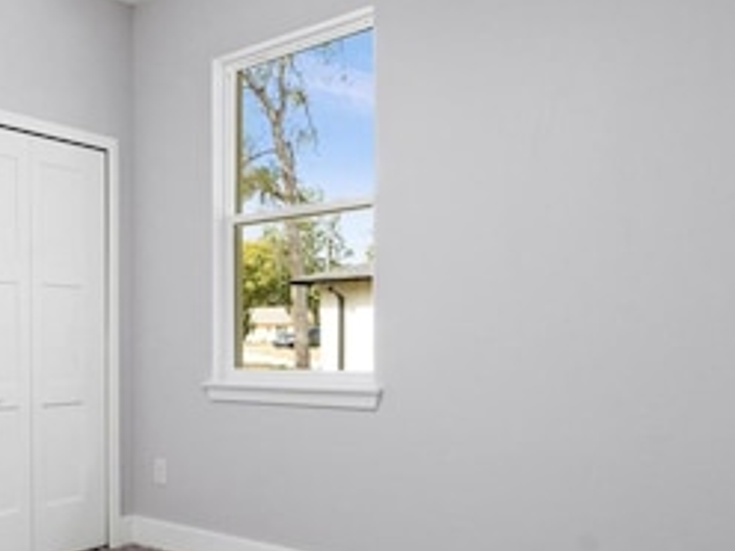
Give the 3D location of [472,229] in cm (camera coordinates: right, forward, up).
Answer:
(35, 305, 15)

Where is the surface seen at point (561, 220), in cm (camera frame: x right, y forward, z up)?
(61, 287, 17)

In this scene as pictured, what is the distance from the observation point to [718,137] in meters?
2.64

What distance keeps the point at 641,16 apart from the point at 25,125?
2.48 m

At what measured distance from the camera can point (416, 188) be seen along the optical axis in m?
3.19

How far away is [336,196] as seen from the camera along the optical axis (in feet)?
11.6

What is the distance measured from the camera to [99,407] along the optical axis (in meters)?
3.84

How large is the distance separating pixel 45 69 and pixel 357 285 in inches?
69.0

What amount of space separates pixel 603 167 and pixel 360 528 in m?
1.61

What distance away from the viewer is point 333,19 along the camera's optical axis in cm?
348

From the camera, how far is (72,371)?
146 inches

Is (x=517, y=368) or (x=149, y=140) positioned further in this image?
(x=149, y=140)

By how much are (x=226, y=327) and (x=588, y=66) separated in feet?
6.20

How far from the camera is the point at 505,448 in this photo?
115 inches

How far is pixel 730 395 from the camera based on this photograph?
257 centimetres

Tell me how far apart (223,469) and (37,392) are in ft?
3.04

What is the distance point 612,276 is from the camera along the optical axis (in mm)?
2772

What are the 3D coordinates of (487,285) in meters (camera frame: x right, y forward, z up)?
(0.40, 3.00, -0.05)

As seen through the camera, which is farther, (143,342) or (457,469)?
(143,342)

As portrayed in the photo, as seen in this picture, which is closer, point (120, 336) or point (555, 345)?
point (555, 345)

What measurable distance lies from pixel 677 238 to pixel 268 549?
6.67 ft
